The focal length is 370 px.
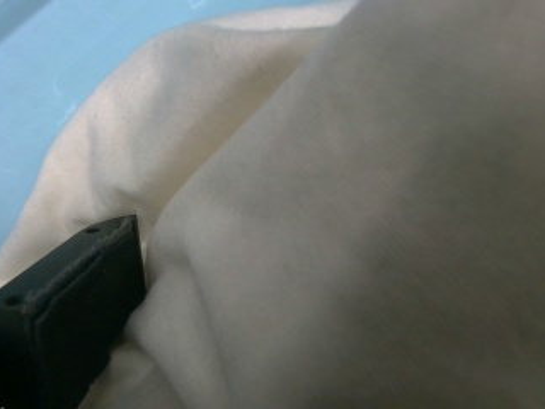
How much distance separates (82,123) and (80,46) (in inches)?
2.09

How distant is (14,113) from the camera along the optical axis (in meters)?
0.137

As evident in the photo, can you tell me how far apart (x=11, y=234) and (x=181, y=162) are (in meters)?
0.053

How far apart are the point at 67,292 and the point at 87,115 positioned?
5.6 centimetres

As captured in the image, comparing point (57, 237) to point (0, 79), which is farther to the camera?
point (0, 79)

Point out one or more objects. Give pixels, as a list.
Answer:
- cloth (404, 212)

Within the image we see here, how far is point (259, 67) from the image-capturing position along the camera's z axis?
3.61 inches

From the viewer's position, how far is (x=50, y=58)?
5.42 inches

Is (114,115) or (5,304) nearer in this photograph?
(5,304)

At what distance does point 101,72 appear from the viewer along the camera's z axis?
0.134 metres

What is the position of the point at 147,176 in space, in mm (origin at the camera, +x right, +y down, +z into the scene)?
(-31, -7, 93)

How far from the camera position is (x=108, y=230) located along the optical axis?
8.2cm

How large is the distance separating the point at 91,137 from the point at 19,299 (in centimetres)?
5.3

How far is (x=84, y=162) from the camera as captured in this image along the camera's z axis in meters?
0.100

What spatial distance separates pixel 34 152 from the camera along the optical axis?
0.135m

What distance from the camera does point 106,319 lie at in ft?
0.247

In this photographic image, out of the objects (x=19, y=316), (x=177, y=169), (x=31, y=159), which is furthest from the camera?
(x=31, y=159)

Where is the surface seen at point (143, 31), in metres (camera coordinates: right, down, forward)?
(-0.046, -0.062, 0.133)
